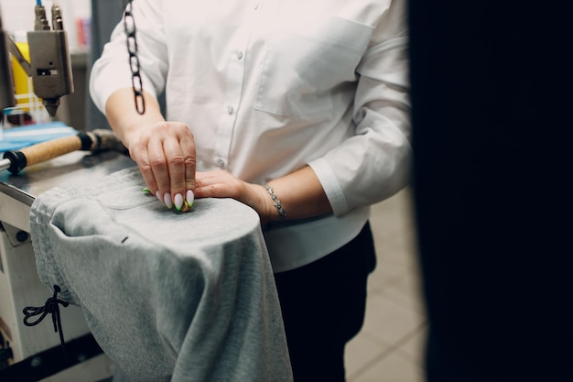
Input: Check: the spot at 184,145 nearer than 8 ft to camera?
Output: yes
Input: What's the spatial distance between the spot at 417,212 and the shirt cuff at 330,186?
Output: about 1.5 ft
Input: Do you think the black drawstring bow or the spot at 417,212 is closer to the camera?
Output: the spot at 417,212
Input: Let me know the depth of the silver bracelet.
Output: about 4.0 ft
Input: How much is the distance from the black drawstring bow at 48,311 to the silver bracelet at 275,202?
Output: about 1.2 ft
